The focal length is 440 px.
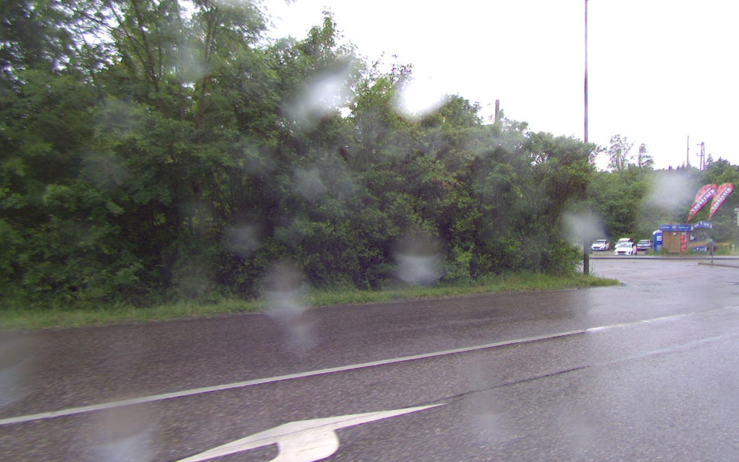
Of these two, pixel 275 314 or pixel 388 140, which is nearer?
pixel 275 314

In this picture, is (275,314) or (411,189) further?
(411,189)

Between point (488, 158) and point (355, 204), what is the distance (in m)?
4.44

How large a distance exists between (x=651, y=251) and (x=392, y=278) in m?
33.7

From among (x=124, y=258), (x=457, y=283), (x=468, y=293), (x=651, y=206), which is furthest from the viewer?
(x=651, y=206)

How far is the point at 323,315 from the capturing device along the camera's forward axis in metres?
11.3

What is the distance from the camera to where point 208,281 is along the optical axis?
1017 centimetres

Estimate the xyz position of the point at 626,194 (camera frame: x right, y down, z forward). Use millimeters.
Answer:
(38170, -5237, 65237)

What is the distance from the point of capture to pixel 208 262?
10.3m

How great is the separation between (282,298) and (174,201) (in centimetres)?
344

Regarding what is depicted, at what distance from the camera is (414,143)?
15029mm

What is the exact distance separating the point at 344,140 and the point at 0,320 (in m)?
8.20

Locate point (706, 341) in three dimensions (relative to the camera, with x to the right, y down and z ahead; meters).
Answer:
(4.72, 1.49, 6.10)

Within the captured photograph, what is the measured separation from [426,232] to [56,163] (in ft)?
32.0

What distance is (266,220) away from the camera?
11471 mm

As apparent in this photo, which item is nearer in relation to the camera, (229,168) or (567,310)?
(567,310)

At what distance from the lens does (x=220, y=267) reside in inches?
424

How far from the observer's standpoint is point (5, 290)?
819 centimetres

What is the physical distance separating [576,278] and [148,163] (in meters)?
12.9

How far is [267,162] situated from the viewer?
33.7ft

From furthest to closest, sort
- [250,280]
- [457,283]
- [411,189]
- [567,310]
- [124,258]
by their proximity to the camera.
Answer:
[411,189] > [457,283] > [250,280] > [124,258] > [567,310]

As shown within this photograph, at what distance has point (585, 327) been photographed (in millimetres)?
6928

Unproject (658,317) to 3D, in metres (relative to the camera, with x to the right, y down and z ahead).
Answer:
(5.20, 1.50, 7.84)
